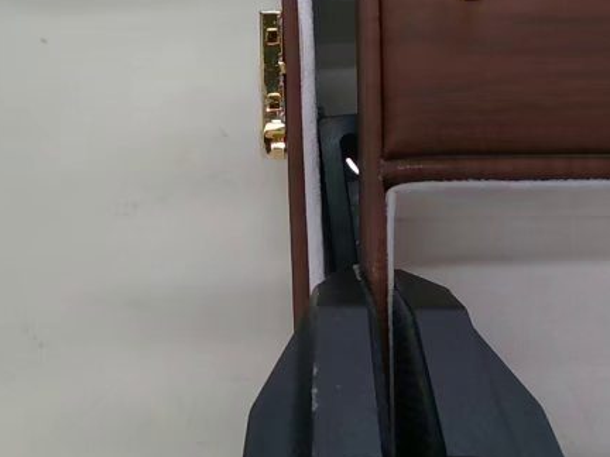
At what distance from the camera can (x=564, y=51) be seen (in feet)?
0.298

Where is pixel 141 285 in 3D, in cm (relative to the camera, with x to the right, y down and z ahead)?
(-5.1, 1.8, 17.4)

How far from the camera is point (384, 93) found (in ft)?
0.290

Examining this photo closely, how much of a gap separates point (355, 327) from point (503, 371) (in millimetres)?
19

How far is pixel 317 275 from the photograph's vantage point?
4.27 inches

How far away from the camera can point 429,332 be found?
0.072 metres

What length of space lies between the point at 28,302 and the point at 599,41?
6.62 inches

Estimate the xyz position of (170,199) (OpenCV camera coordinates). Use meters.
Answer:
(-0.043, -0.009, 0.179)

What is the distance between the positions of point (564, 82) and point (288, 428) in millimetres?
71

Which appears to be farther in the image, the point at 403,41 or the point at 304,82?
the point at 304,82

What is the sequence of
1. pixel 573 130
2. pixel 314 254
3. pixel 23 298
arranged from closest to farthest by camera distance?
pixel 573 130, pixel 314 254, pixel 23 298

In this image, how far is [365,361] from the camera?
0.220 feet

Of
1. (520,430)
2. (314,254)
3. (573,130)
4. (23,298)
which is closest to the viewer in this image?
(520,430)

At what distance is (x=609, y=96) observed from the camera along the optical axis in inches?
3.52

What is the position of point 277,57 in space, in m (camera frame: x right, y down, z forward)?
(-0.006, -0.041, 0.132)

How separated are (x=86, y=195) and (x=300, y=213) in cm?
9.1

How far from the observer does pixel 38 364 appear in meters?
0.170

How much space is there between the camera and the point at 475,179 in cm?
8.6

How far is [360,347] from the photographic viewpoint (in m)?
0.069

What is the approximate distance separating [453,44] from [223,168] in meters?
0.104

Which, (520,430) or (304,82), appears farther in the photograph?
(304,82)

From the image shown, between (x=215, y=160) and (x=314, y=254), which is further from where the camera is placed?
(x=215, y=160)
